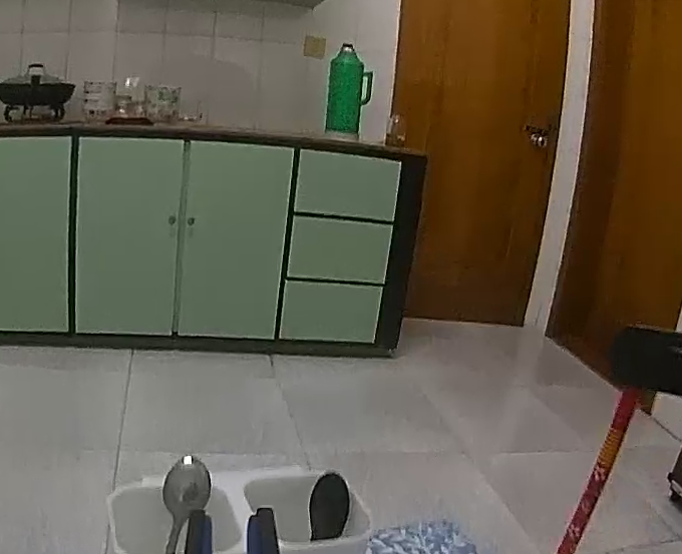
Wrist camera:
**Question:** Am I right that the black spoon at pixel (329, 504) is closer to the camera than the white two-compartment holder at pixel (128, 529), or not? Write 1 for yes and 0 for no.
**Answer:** 0

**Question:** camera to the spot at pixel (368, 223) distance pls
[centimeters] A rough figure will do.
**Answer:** 215 cm

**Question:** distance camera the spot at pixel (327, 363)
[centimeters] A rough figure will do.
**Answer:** 220 cm

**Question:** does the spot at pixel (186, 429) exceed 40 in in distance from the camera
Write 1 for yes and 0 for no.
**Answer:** 1

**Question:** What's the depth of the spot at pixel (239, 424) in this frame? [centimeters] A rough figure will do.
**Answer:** 168 cm

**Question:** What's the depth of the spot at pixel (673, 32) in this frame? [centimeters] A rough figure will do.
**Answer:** 225 cm

